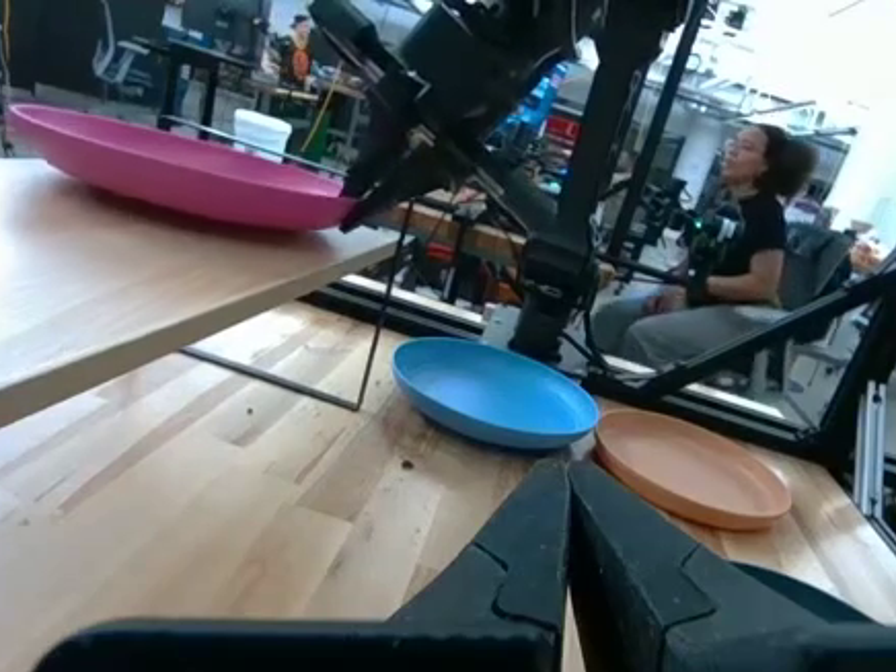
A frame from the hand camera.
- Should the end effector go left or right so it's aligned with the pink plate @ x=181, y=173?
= left
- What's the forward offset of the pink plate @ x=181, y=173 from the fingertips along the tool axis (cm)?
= 23.6
